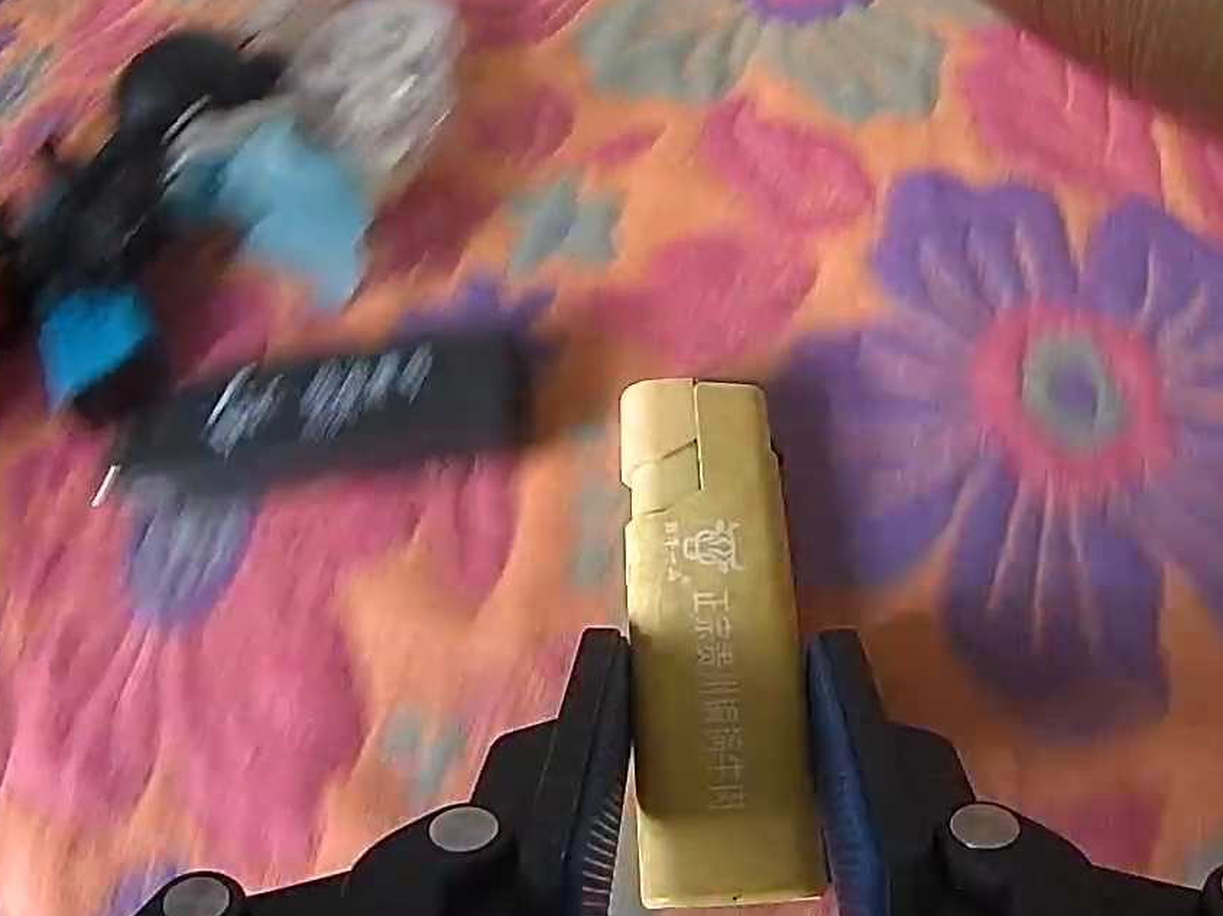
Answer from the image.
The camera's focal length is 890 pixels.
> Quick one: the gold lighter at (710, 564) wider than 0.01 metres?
Yes.
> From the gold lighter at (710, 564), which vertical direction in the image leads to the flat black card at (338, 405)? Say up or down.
Up.
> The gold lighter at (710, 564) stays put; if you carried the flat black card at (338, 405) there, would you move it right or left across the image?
Right.
